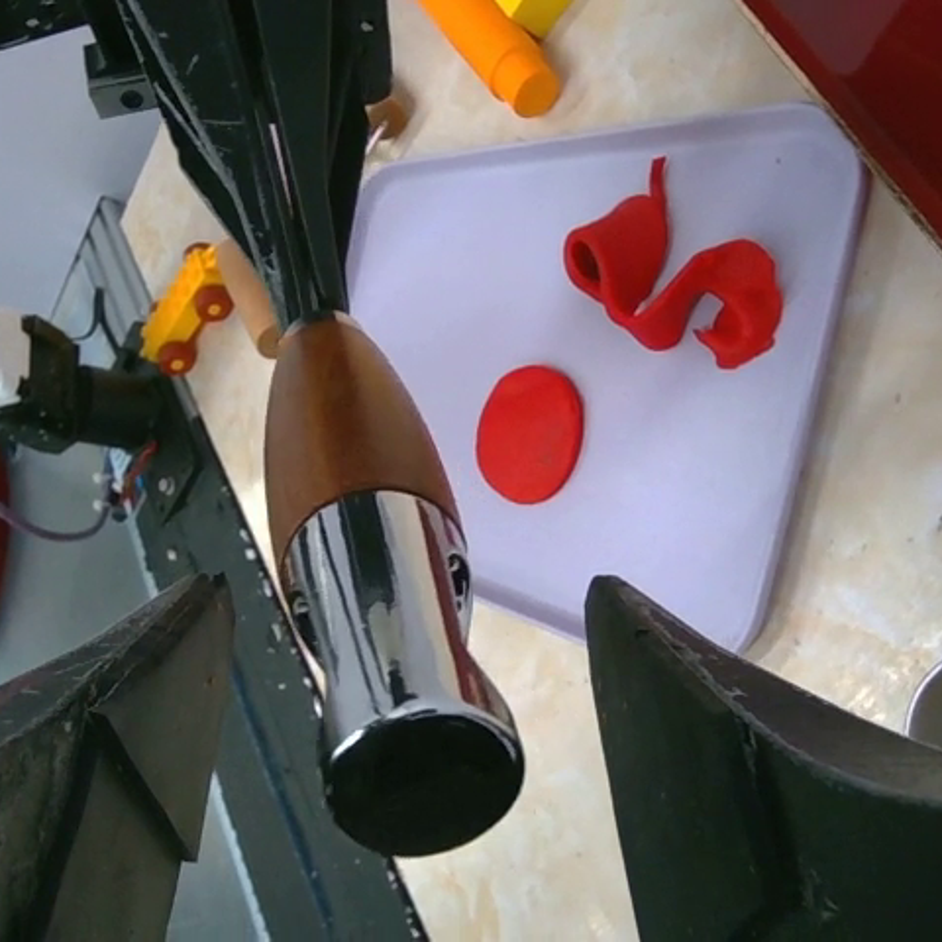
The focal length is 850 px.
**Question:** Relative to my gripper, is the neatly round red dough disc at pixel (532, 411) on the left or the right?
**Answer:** right

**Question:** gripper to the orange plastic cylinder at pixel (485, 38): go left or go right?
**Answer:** right

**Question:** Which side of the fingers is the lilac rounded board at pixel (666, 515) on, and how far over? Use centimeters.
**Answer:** right by 10.2 cm

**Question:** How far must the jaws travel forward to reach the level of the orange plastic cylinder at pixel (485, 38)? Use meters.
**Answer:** 0.358 m

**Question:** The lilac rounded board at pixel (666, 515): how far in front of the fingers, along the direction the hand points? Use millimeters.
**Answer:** 130 mm

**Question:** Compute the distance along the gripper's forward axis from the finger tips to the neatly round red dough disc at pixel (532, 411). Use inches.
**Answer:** 7.8 in

